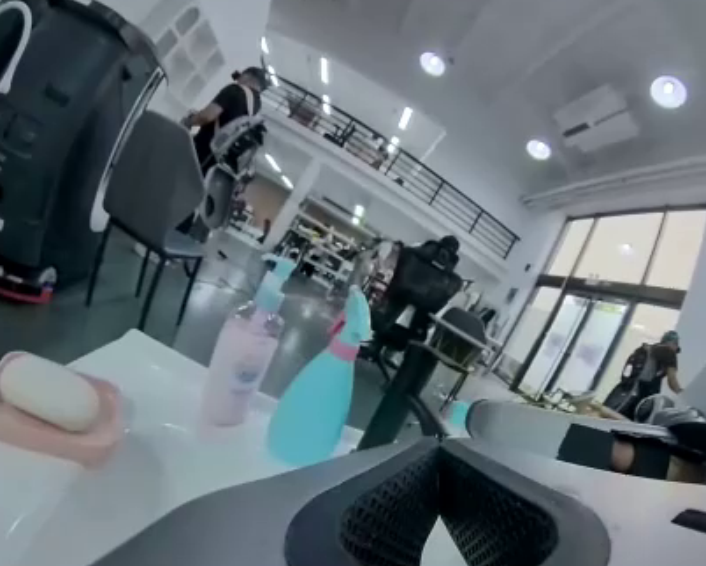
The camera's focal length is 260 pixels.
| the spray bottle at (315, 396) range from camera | 268mm |
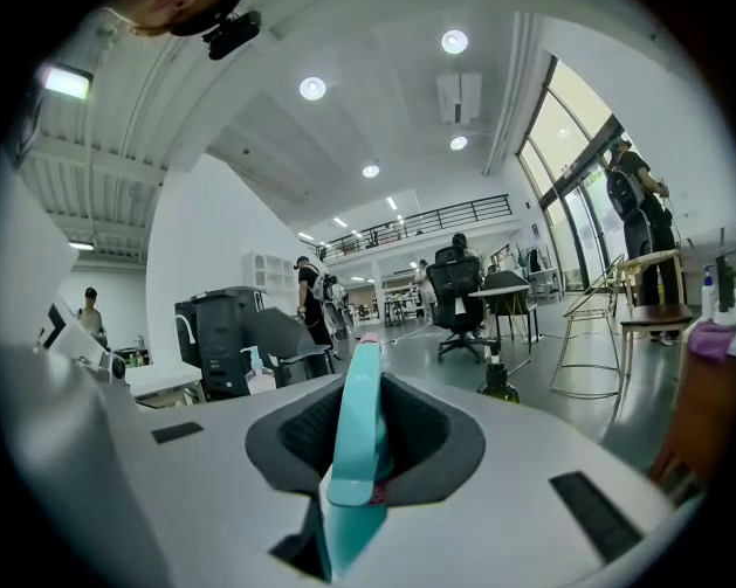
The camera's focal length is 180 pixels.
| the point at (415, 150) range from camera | 4856mm |
